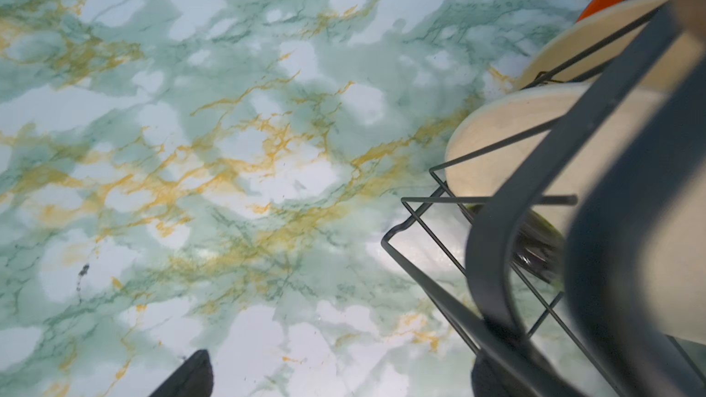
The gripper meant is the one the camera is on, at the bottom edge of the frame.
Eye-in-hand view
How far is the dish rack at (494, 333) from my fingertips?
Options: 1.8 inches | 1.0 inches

1.8 inches

